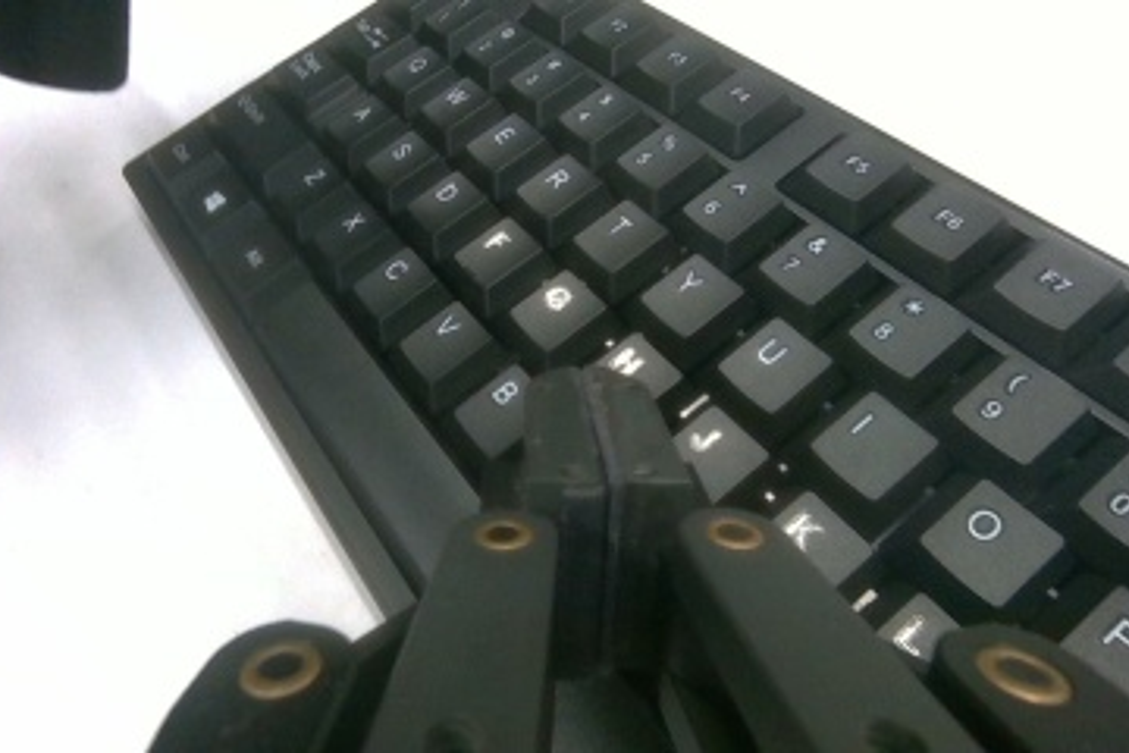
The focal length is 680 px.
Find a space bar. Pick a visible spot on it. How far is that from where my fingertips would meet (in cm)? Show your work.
Where the fingertips would meet: pixel (573, 416), depth: about 11.2 cm
Space bar: pixel (396, 472), depth: about 11.6 cm
Forward = object depth - fingertip depth = 11.6 - 11.2 = 0.4 cm
Right of the fingertips: about -3.0 cm
Down from the fingertips: about 1.0 cm
Total distance = sqrt(forward^2 + right^2 + down^2) = sqrt(0.4^2 + (-3.0)^2 + 1.0^2) = 3.2 cm
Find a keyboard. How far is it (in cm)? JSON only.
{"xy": [512, 189], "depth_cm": 14.4}
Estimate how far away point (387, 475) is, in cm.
11.7
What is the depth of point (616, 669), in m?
0.08
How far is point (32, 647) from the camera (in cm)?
13.1
